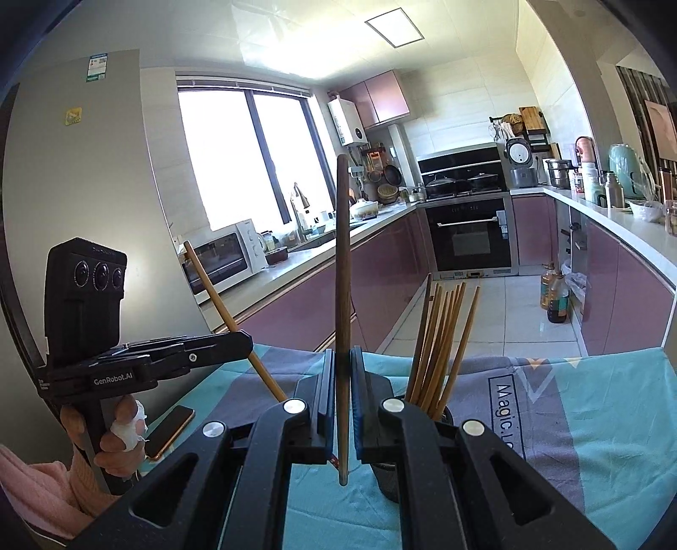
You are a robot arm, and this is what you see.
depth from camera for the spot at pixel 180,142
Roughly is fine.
Roughly 4 feet.
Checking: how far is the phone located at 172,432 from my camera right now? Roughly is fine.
Roughly 1 foot.
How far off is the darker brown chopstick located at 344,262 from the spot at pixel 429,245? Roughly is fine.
Roughly 8 feet.
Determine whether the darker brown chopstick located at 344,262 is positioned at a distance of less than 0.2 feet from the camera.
No.
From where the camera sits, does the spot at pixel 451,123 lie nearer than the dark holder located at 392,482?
No.
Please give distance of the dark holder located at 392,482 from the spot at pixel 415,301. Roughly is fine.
Roughly 7 feet.
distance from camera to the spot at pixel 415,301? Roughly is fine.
Roughly 7 feet.
